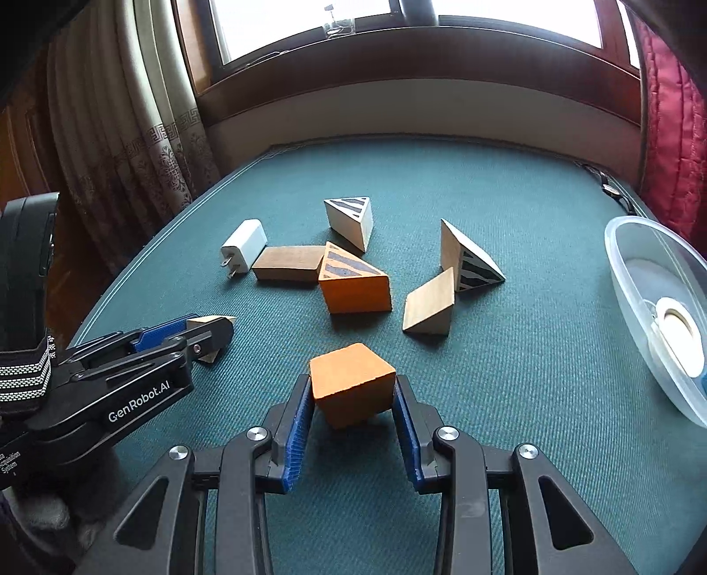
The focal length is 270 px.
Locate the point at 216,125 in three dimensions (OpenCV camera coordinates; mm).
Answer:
(-383, -509, 546)

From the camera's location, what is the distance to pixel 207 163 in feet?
1.985

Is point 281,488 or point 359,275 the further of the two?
point 359,275

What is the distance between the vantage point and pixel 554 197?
0.243 m

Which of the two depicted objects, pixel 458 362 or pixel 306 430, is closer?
pixel 306 430

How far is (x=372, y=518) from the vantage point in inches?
3.84

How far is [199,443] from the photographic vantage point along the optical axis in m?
0.131

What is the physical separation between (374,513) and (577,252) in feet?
0.828

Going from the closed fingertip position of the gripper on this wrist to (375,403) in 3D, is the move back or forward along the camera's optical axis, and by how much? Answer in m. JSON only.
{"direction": "back", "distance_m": 0.019}

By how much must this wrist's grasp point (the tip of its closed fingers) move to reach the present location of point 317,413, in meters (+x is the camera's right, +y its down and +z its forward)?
(-0.022, 0.018, 0.007)

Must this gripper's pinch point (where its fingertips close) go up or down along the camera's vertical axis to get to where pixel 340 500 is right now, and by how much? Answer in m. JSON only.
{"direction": "down", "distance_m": 0.052}

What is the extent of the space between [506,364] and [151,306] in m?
0.319

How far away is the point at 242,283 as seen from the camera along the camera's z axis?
8.69 inches

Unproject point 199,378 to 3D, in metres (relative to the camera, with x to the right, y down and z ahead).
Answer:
(-0.109, 0.047, 0.162)

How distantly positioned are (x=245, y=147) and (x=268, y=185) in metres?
0.359

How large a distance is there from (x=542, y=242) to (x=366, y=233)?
15.8cm

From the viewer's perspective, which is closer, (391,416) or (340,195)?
(391,416)

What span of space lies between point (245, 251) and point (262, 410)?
0.137 meters

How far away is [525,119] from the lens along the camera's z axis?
0.342 metres

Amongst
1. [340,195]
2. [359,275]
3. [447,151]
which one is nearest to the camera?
[359,275]

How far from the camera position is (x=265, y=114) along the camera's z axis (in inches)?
19.74

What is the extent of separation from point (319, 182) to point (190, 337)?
28.1 cm

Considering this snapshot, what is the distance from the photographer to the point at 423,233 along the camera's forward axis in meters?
0.224

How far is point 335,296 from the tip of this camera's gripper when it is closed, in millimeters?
61

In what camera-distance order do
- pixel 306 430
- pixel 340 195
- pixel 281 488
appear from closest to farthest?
pixel 281 488
pixel 306 430
pixel 340 195

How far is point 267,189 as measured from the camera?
1.180 ft

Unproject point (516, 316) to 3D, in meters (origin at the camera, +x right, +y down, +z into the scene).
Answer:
(0.103, 0.003, 0.154)
